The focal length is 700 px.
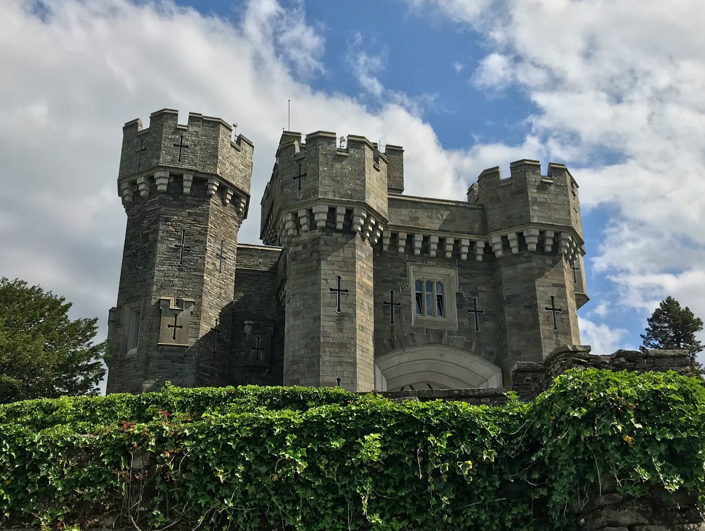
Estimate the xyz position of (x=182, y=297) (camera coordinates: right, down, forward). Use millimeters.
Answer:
(-4865, 906, 19953)

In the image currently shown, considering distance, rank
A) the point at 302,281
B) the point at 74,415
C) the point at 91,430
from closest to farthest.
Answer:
the point at 91,430, the point at 74,415, the point at 302,281

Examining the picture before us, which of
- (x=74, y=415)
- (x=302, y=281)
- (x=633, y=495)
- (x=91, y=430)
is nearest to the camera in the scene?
(x=633, y=495)

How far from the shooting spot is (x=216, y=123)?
22.1m

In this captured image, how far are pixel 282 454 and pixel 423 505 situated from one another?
6.76 ft

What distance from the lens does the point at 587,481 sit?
29.4ft

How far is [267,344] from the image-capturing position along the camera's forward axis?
21375mm

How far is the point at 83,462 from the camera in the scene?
396 inches

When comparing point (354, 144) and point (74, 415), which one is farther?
point (354, 144)

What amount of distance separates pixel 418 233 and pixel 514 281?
10.4ft

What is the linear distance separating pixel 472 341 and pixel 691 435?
11.8 m

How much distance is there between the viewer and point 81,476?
988cm

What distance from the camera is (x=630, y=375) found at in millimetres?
9281

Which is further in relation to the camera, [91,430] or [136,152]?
[136,152]

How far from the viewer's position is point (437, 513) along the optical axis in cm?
949

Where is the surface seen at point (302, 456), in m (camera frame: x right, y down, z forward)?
(-0.70, 2.68, 9.79)

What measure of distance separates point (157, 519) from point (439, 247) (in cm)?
1360

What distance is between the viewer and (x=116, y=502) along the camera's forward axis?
9.82 meters

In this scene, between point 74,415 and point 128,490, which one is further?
point 74,415

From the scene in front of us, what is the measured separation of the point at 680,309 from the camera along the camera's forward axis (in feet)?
130

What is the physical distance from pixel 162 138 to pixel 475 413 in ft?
49.6

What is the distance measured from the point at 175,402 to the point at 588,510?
25.2ft

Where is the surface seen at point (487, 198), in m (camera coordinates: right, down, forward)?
(4.26, -2.11, 21.95)
